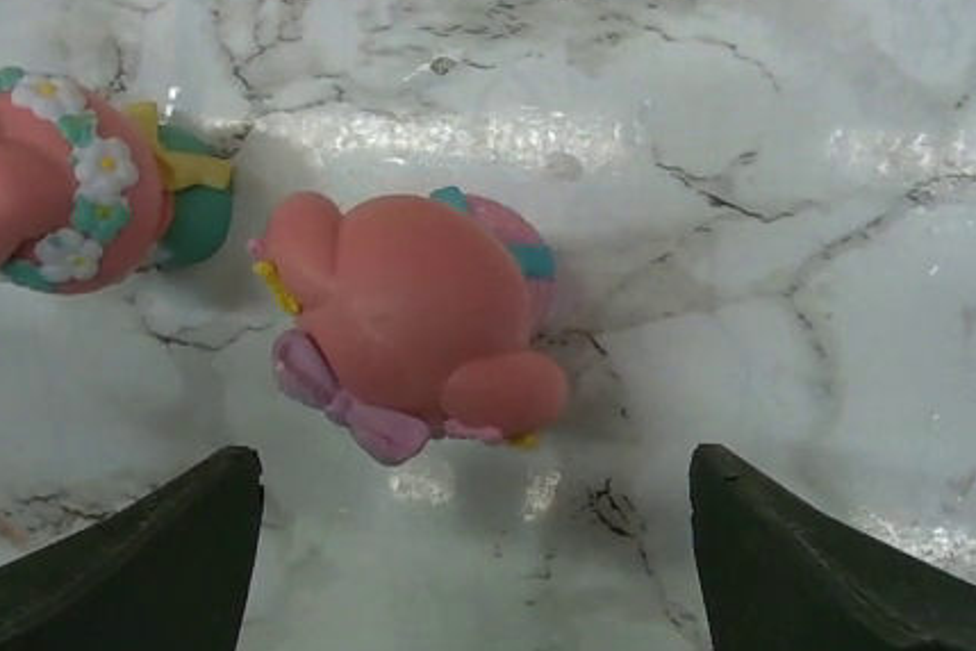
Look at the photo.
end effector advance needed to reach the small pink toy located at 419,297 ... 0.017 metres
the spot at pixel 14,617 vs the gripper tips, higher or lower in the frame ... lower
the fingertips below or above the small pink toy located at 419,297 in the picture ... below
